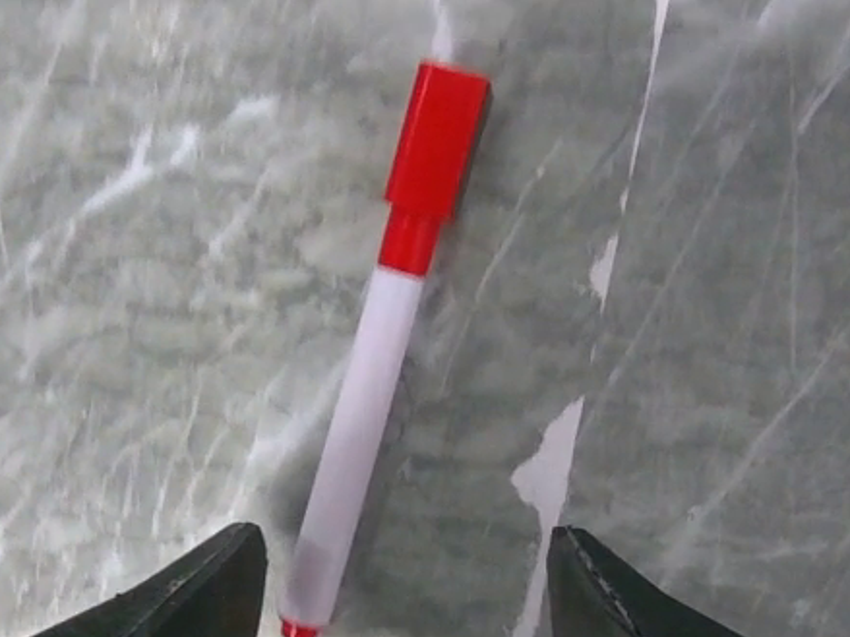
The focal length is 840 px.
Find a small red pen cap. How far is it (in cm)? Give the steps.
Location: (450, 91)
Edge pixels: (400, 271), (456, 70)
Apparent size = √((456 - 400)² + (271 - 70)²) = 209 px
True size ≈ 3.4 cm
Depth = focal length · true size / apparent size = 840 · 3.4 / 209 = 13.7 cm
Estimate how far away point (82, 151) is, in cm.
15.5
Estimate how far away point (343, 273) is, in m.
0.15
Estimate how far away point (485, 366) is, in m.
0.15
